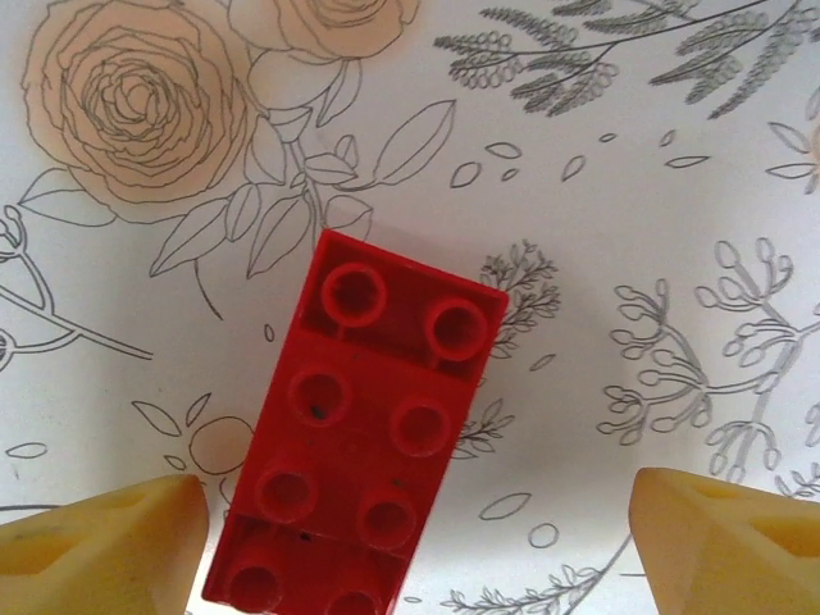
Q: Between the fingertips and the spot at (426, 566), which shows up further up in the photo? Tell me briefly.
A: The fingertips are further up in the photo.
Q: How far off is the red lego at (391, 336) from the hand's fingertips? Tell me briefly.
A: Close to 3.5cm.
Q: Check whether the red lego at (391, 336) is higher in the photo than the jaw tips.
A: Yes.
